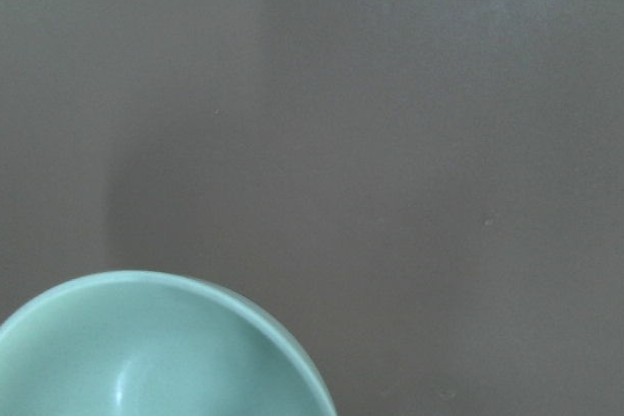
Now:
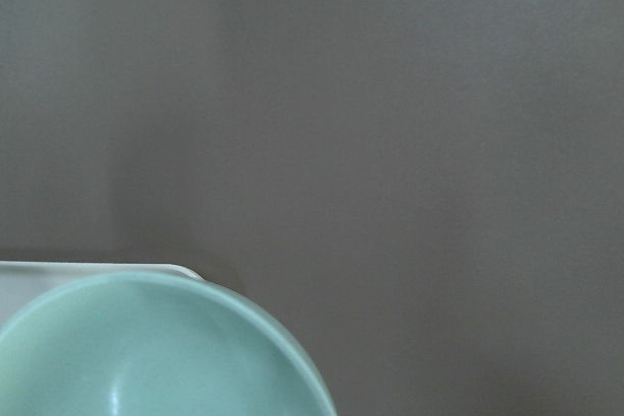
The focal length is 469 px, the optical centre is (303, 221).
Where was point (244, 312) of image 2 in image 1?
moved
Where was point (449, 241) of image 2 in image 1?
[176, 207]
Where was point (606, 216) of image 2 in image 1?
[315, 195]
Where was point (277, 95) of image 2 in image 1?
[29, 40]
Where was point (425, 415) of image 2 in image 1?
hidden
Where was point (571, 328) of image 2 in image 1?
[276, 302]
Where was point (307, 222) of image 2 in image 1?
[49, 175]
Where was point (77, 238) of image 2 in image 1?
out of view
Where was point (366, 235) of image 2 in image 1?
[102, 194]
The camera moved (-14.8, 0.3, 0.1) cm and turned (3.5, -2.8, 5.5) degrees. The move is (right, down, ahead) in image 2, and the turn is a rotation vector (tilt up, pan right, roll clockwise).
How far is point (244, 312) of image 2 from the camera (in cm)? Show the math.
Match in image 1: it moved, so can't triangulate
Depth: about 21.7 cm
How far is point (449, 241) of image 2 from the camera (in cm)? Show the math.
Match in image 1: (176, 207)
Lens distortion: small
With the camera's turn undone = (176, 207) rotated by (-3.5, 2.8, -5.5) degrees = (201, 247)
Parallax in x = 201 - 449 = -248 px
Pixels from centre = 201 - 303 = -102 px
Depth = (focal length * move right - pixels from centre * move ahead) / parallax = (469 * (-14.8) - (-102) * 0.1) / (-248) = (-6941.2 - (-10.2)) / (-248) = -6931 / (-248) = 27.9 cm
